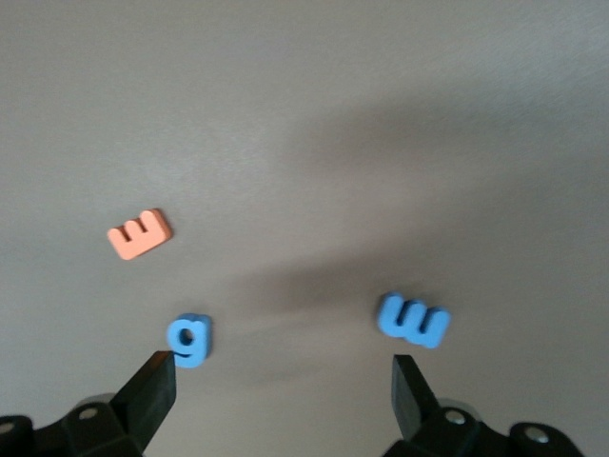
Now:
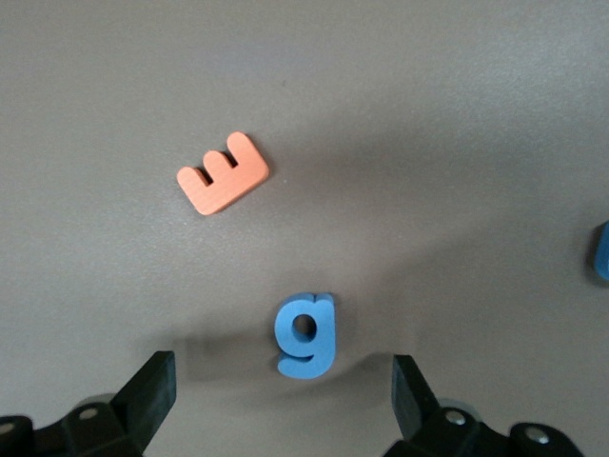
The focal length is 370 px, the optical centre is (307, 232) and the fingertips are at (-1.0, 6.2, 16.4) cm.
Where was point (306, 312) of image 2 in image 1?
[187, 327]
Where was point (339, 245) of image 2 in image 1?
[214, 284]
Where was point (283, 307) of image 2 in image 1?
[172, 323]
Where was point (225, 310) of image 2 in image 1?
[139, 323]
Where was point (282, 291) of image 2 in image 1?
[175, 311]
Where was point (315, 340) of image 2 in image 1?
[193, 344]
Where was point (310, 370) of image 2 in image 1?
[191, 363]
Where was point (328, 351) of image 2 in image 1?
[201, 351]
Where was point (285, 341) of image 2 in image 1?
[174, 344]
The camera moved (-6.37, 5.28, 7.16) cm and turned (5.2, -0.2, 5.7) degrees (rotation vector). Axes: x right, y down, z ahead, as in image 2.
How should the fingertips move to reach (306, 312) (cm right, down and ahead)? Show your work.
In image 1: (187, 327)
Lens distortion: small
With the camera's turn undone = (187, 327) rotated by (-5.2, 0.2, -5.7) degrees = (197, 375)
Parallax in x = 197 − 306 = -109 px
Pixels from centre = 197 − 307 = -110 px
Depth = (focal length × move right − pixels from centre × move ahead) / parallax = (370 × (-6.37) − (-110) × 7.16) / (-109) = (-2356.9 − (-787.6)) / (-109) = -1569.3 / (-109) = 14.4 cm
Right of the camera = (x − centre x) × depth / focal length = (306 − 307) × 14.4 / 370 = 0.0 cm
Down from the camera = (y − centre y) × depth / focal length = (312 − 232) × 14.4 / 370 = 3.1 cm
From the fingertips = (right, down, depth) − fingertips = (0.0, 3.1, 14.4) − (-1.0, 6.2, 16.4) = (1.0, -3.1, -2.0) cm
Is that point where the fingertips would close? no
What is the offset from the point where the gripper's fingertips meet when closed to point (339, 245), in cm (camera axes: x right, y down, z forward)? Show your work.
In image 1: (214, 284)
Lens distortion: small
With the camera's turn undone = (214, 284) rotated by (-5.2, 0.2, -5.7) degrees = (221, 328)
Parallax in x = 221 − 339 = -118 px
Pixels from centre = 221 − 307 = -86 px
Depth = (focal length × move right − pixels from centre × move ahead) / parallax = (370 × (-6.37) − (-86) × 7.16) / (-118) = (-2356.9 − (-615.76)) / (-118) = -1741.14 / (-118) = 14.8 cm
Right of the camera = (x − centre x) × depth / focal length = (339 − 307) × 14.8 / 370 = 1.3 cm
Down from the camera = (y − centre y) × depth / focal length = (245 − 232) × 14.8 / 370 = 0.5 cm
From the fingertips = (right, down, depth) − fingertips = (1.3, 0.5, 14.8) − (-1.0, 6.2, 16.4) = (2.3, -5.7, -1.6) cm
Is that point where the fingertips would close? no
